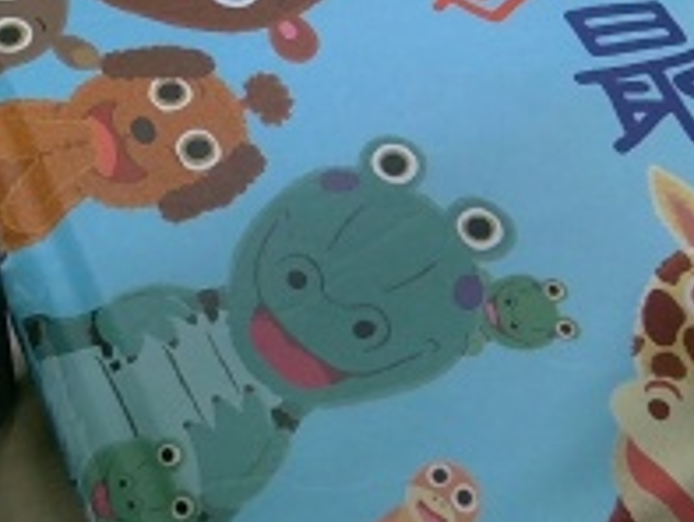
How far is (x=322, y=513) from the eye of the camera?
8.3cm

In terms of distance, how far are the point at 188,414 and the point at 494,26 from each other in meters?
0.072

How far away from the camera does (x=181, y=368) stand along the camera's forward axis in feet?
0.287

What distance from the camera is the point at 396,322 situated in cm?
9.3

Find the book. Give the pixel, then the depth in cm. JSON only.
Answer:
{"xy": [487, 149], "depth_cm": 10.4}

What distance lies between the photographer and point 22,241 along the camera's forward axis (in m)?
0.091

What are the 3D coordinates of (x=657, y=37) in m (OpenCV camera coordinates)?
(0.048, -0.035, 0.119)

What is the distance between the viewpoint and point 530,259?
0.098 metres

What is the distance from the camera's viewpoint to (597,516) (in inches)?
3.41

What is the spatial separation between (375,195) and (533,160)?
0.023 m

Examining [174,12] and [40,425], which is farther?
[174,12]

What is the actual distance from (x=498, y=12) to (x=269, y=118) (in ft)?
0.135

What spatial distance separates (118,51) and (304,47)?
2.6cm

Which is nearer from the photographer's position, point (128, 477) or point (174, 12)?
point (128, 477)

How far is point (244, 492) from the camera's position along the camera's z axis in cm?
8.3

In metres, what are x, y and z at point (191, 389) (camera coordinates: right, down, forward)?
(-0.018, 0.014, 0.087)

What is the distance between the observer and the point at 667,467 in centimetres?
9.0
